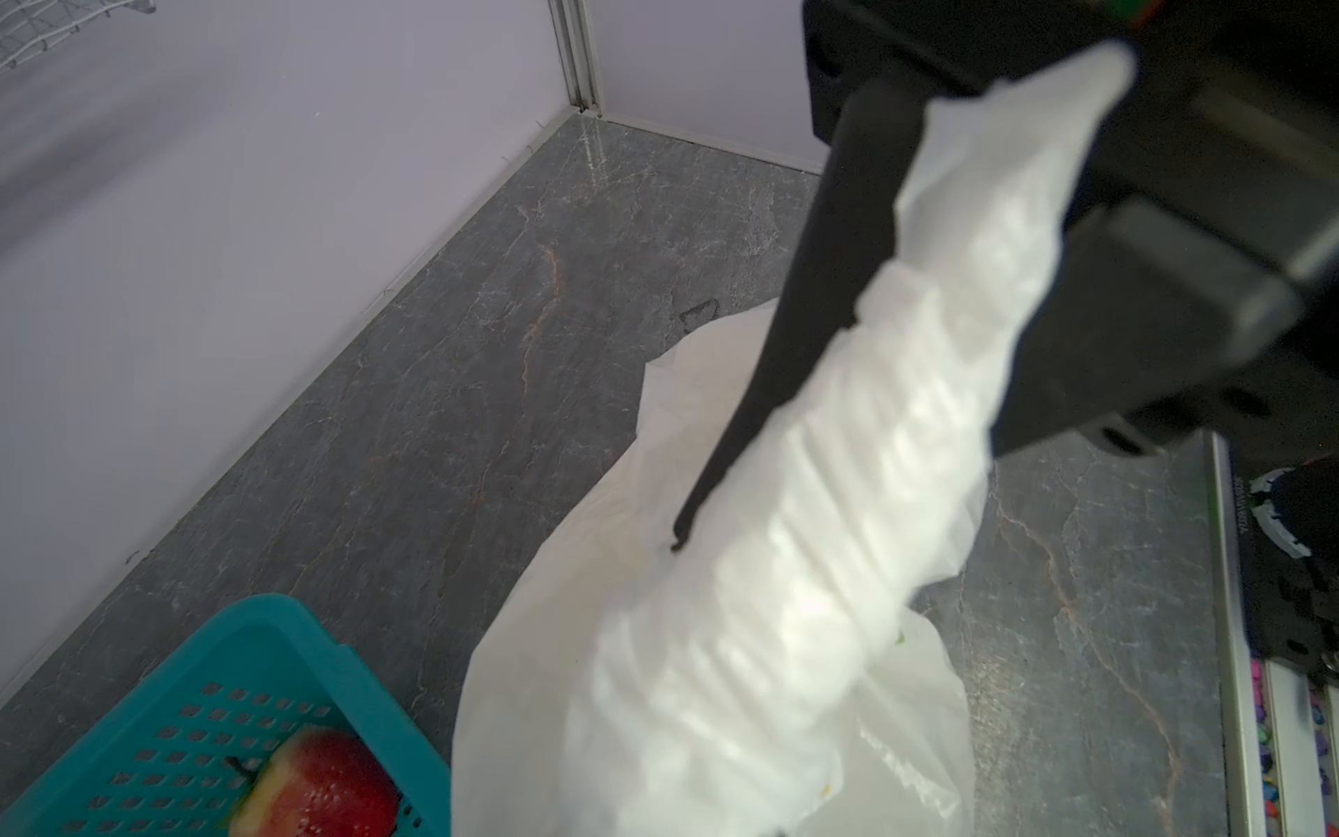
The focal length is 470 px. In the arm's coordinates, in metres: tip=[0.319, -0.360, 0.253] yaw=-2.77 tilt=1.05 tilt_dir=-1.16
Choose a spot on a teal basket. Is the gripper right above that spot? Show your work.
Teal basket: at (258, 675)
Spot straight below the gripper: (700, 723)
Error right in the image ≈ -0.230 m
Error up in the image ≈ 0.020 m
Image right, in the arm's axes = (cos(yaw), sin(yaw)) = (cos(-2.77), sin(-2.77)) = (-0.932, -0.363)
Image up, in the arm's axes = (-sin(yaw), cos(yaw)) = (0.363, -0.932)
Move = error right × image right + error up × image up = -0.230 × (-0.932, -0.363) + 0.020 × (0.363, -0.932) = (0.222, 0.065) m
New position = tip + move = (0.319, -0.360) + (0.222, 0.065) = (0.541, -0.295) m
Length of the move = √(0.222² + 0.065²) = 0.231 m
Lined up (within 0.02 m)? 0.231 ≥ 0.02, so no
